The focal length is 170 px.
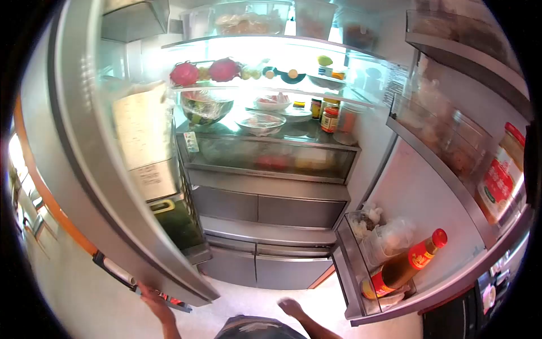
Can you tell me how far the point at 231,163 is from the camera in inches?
27.50

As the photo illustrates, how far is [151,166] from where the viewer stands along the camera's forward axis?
0.194 meters

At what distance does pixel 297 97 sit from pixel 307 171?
0.419 meters

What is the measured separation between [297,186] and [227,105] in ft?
1.356

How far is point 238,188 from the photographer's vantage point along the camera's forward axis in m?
0.715

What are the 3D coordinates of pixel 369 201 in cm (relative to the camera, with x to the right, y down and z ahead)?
(26.9, 10.2, 42.8)

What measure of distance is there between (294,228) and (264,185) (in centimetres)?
29.4

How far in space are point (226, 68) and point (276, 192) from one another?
0.514m

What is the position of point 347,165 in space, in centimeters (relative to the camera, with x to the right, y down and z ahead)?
(29.4, 0.3, 64.8)

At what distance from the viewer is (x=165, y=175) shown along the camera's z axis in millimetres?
214

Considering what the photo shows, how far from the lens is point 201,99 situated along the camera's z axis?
523mm

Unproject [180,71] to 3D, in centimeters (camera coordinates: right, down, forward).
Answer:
(-33.2, -33.1, 48.4)

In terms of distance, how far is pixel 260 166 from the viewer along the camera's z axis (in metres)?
0.693

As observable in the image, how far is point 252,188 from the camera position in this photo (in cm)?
71.3

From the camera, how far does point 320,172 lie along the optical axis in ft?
2.445

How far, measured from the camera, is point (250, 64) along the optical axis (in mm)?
585
